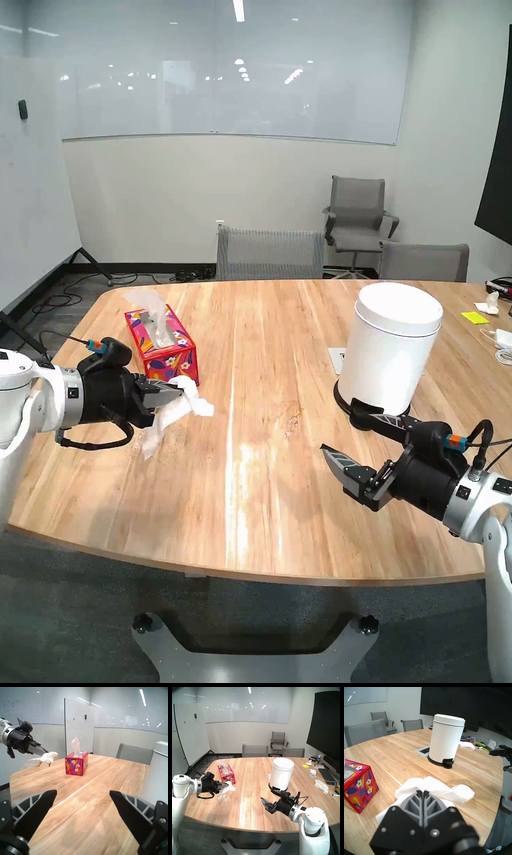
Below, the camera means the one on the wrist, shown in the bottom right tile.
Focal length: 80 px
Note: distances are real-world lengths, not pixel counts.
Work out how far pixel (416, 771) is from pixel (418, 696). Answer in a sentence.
The distance separating pixel (416, 771) and pixel (418, 696) is roughly 1.684 m.
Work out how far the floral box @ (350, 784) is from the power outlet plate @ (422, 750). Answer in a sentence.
The distance separating the floral box @ (350, 784) and the power outlet plate @ (422, 750) is roughly 0.531 m.
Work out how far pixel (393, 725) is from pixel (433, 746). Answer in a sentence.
The distance separating pixel (393, 725) and pixel (433, 746) is roughly 2.320 m.
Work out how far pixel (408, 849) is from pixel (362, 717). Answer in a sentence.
The distance separating pixel (408, 849) and pixel (362, 717) is roughly 2.740 m.
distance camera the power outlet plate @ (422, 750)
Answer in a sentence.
From where the picture was taken, the power outlet plate @ (422, 750) is about 0.646 m away.
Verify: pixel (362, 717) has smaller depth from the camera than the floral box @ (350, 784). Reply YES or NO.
NO.
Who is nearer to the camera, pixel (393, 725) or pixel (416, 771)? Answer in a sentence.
Out of pixel (393, 725) and pixel (416, 771), closest to the camera is pixel (416, 771).
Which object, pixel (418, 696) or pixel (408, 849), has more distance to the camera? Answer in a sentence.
Depth comparison of pixel (418, 696) and pixel (408, 849): the farther is pixel (418, 696).
